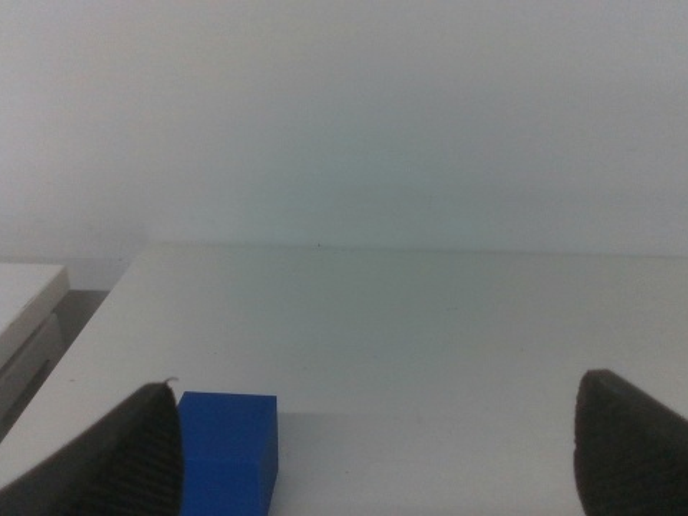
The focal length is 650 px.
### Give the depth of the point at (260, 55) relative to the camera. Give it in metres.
0.563 m.

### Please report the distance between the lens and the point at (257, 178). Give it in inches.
24.1 in.

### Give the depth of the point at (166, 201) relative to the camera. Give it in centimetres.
62.7 cm.

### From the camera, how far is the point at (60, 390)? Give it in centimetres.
43.6 cm.

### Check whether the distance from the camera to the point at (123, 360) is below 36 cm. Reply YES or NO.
NO.

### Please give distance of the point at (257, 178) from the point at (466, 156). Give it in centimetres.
19.6 cm.

